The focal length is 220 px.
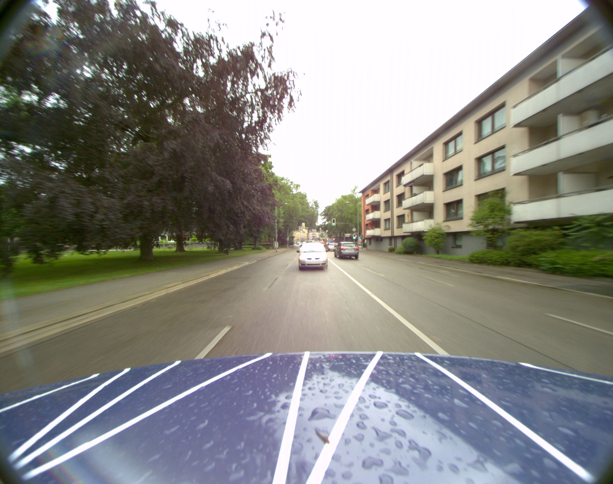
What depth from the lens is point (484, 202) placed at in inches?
533

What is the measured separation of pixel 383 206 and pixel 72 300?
3381 centimetres

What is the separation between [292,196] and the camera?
6651cm

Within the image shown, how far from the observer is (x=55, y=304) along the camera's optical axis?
570 centimetres

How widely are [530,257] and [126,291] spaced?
17.9m

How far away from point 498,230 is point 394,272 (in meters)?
7.45

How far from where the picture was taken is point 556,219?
10.3m

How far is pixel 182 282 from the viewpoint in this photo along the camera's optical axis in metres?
8.83

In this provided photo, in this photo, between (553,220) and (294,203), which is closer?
(553,220)

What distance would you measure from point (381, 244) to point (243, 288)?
102 ft

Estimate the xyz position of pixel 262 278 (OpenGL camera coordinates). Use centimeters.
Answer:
(-223, -165, -1058)

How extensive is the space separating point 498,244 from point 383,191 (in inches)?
856

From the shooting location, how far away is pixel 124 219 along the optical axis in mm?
9849

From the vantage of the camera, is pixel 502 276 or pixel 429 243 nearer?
pixel 502 276

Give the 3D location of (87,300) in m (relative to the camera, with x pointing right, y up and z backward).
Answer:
(-6.14, -1.58, -6.01)

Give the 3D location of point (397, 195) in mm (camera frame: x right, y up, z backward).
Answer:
(11971, 6551, -28678)

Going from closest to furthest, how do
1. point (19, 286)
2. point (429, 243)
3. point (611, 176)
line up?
point (19, 286) < point (611, 176) < point (429, 243)

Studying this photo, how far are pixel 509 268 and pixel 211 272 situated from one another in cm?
1645

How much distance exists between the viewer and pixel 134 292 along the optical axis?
23.3ft

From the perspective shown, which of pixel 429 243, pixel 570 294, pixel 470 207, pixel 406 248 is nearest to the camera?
pixel 570 294

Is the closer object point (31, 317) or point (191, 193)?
point (31, 317)

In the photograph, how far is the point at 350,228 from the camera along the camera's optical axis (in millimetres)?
66331

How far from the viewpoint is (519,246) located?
11.1m
